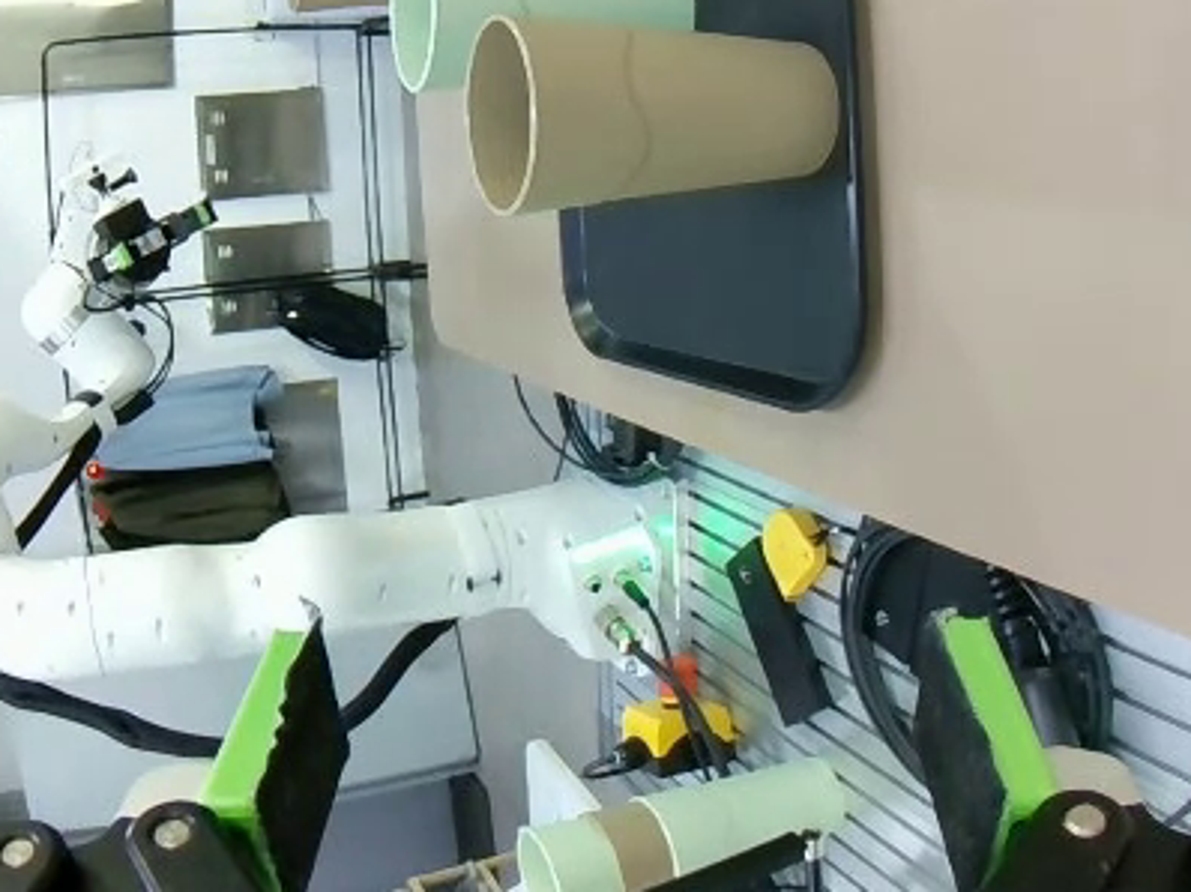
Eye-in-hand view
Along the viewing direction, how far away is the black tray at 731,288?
Close to 60.0 cm.
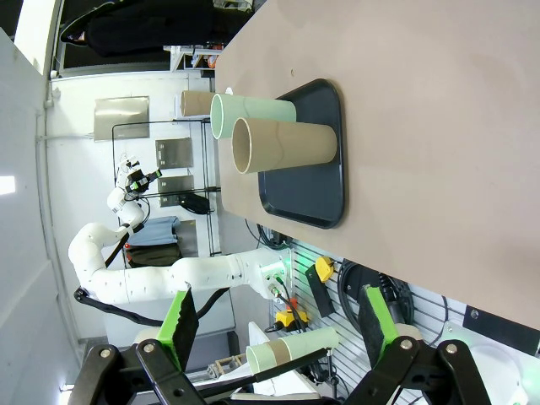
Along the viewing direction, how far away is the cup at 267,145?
Close to 42.8 cm.
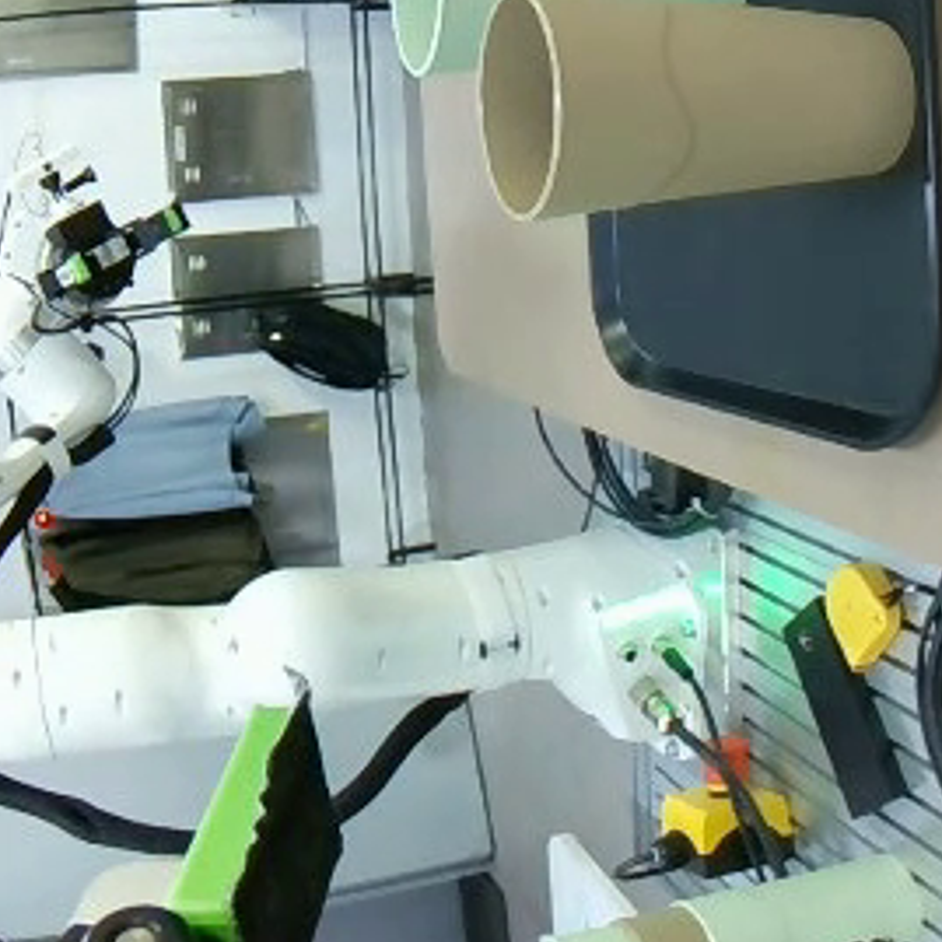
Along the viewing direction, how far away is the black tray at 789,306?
Close to 60.1 cm.
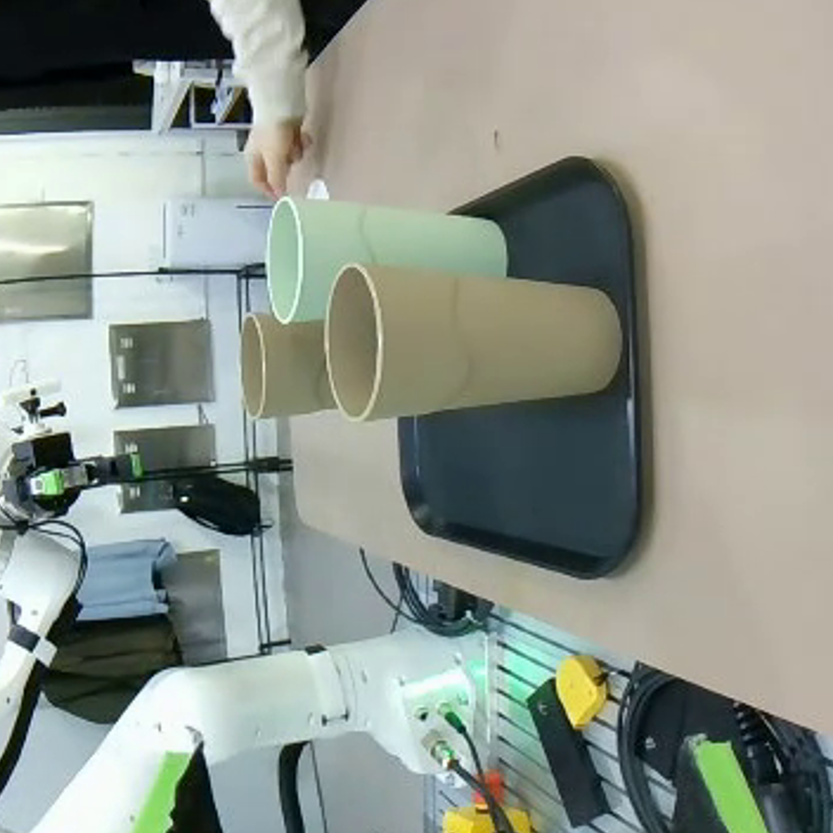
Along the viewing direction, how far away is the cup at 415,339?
Close to 42.3 cm.
